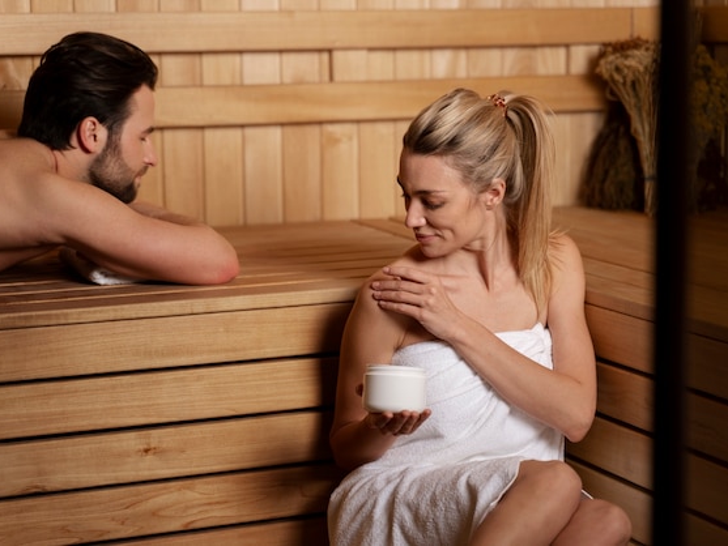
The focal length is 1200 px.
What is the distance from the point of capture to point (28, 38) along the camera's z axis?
9.42 feet

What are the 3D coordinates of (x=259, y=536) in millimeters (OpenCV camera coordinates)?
(-192, 485, 2207)

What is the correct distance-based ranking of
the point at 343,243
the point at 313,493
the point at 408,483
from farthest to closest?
the point at 343,243 > the point at 313,493 > the point at 408,483

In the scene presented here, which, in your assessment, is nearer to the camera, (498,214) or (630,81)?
(498,214)

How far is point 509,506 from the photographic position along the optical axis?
175cm

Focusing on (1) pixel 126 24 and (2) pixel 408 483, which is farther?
(1) pixel 126 24

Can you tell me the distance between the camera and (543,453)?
2.03 metres

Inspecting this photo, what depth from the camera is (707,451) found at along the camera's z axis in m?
0.56

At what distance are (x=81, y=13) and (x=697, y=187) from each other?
2.63m

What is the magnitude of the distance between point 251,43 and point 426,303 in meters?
1.39

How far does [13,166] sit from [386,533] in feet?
3.09

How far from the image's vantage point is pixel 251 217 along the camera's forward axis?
10.4 ft

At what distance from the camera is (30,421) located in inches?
80.3

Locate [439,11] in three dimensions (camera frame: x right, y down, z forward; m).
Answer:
(0.21, -0.71, 3.26)

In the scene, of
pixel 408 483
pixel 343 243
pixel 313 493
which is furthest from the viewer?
pixel 343 243

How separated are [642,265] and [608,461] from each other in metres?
0.51

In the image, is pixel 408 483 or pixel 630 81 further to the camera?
pixel 630 81

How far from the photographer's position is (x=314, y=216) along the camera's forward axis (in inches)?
128

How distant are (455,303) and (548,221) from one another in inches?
8.3

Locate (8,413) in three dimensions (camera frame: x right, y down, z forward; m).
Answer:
(-0.60, 0.24, 2.02)

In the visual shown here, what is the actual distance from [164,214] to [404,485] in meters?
0.83

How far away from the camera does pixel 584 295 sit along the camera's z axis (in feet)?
7.17

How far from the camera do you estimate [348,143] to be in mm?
3246
